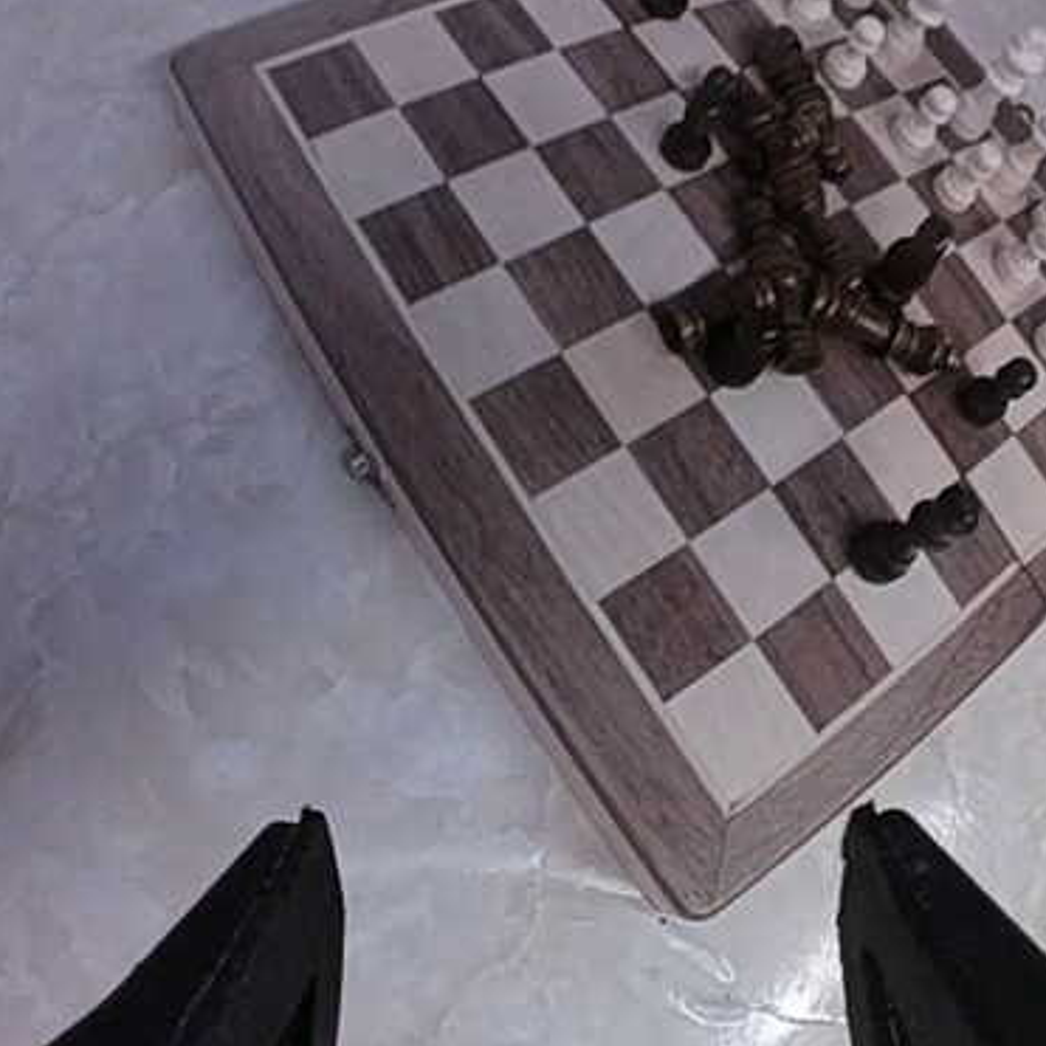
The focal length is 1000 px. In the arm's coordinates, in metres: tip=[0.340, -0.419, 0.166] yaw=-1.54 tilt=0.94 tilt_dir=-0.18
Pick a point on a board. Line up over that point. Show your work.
Board: at (424, 139)
Going straight down, the gripper lands at: (424, 844)
Error right in the image ≈ -0.010 m
Error up in the image ≈ 0.194 m
Image right, in the arm's axes = (cos(yaw), sin(yaw)) = (cos(-1.54), sin(-1.54)) = (0.031, -1.000)
Image up, in the arm's axes = (-sin(yaw), cos(yaw)) = (1.000, 0.031)
Move = error right · image right + error up · image up = -0.010 · (0.031, -1.000) + 0.194 · (1.000, 0.031) = (0.194, 0.016) m
Goal = tip + move = (0.340, -0.419) + (0.194, 0.016) = (0.534, -0.403) m
Distance to move = √(0.194² + 0.016²) = 0.195 m
Lined up to begin with (within 0.02 m)? 0.195 ≥ 0.02, so no
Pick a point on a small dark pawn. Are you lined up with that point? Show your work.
Small dark pawn: at (883, 554)
Going straight down, the gripper lands at: (424, 844)
Error right in the image ≈ 0.116 m
Error up in the image ≈ 0.071 m
Image right, in the arm's axes = (cos(yaw), sin(yaw)) = (cos(-1.54), sin(-1.54)) = (0.031, -1.000)
Image up, in the arm's axes = (-sin(yaw), cos(yaw)) = (1.000, 0.031)
Move = error right · image right + error up · image up = 0.116 · (0.031, -1.000) + 0.071 · (1.000, 0.031) = (0.075, -0.114) m
Goal = tip + move = (0.340, -0.419) + (0.075, -0.114) = (0.415, -0.533) m
Distance to move = √(0.075² + (-0.114)²) = 0.136 m
Lined up (within 0.02 m)? 0.136 ≥ 0.02, so no
